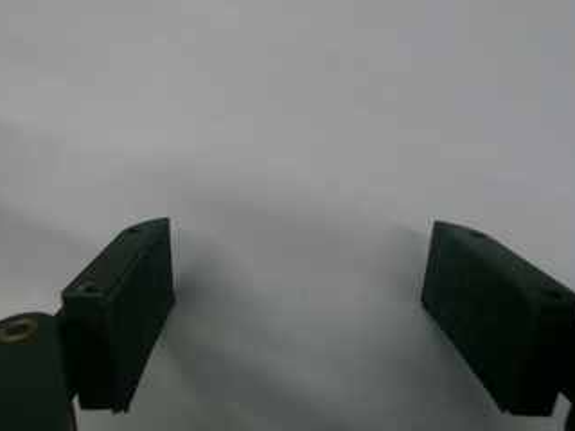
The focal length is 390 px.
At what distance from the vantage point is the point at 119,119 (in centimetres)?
13.2

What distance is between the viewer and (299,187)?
12.2 cm

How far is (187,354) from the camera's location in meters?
0.095

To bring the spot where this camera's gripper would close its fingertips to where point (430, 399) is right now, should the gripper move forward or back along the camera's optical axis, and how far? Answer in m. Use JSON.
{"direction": "back", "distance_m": 0.019}

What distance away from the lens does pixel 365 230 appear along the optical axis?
0.378ft

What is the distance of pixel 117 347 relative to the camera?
0.061 m

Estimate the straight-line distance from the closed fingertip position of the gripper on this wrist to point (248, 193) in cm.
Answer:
2.0

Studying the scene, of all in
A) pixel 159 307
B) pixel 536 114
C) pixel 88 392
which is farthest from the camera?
pixel 536 114

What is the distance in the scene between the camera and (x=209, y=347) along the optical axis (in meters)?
0.096

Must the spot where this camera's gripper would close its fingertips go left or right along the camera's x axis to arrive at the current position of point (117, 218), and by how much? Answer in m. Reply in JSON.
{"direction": "left", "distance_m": 0.051}

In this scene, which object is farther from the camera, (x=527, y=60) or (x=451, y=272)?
(x=527, y=60)

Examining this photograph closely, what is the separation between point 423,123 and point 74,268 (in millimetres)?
120

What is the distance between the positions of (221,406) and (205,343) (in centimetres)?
1.5

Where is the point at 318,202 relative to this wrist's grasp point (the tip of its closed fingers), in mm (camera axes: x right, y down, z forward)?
(8, -11, 7)

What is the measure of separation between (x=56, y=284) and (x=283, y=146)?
79mm

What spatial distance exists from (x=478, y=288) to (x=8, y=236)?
120 mm

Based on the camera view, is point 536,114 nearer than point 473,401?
No

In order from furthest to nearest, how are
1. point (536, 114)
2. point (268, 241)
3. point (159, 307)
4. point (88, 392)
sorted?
point (536, 114)
point (268, 241)
point (159, 307)
point (88, 392)

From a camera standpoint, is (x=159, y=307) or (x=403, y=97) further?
(x=403, y=97)

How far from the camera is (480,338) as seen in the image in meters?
0.073

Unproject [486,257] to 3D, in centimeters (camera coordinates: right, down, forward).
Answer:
(3.6, 0.8, 7.3)

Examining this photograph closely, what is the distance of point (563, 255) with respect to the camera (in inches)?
4.54

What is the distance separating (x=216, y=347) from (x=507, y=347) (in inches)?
2.45

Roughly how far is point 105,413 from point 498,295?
0.252 feet

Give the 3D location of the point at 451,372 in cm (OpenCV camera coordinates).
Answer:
(4.0, 3.8, 9.7)

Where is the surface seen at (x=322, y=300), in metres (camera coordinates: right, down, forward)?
(0.009, 0.022, 0.104)

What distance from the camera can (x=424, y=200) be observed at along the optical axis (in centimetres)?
12.2
